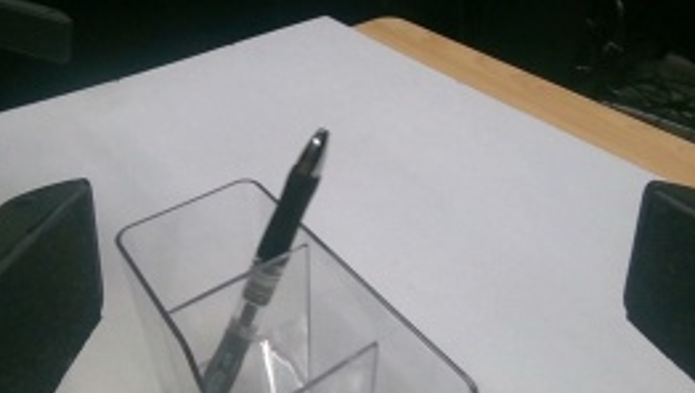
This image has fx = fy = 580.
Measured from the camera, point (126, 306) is 31.0cm away.
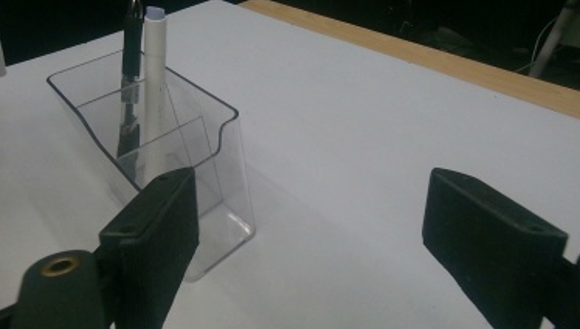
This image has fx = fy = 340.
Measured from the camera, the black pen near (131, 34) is 21.7cm away.
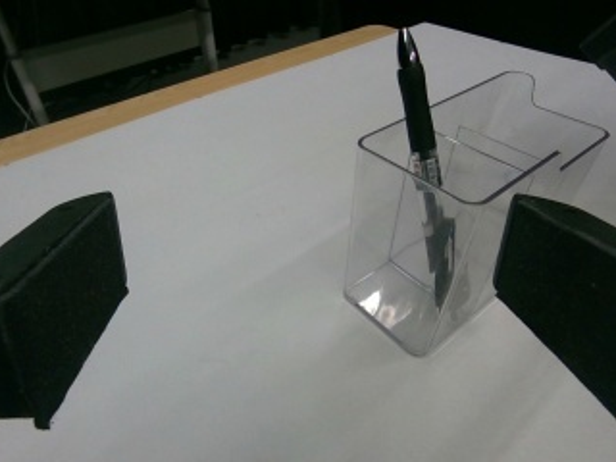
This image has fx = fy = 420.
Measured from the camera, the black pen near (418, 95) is 14.5cm away.
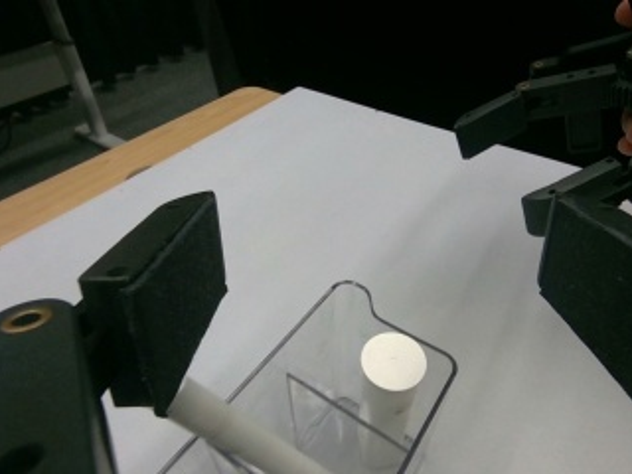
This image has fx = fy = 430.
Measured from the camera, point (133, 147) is 52.3cm away.
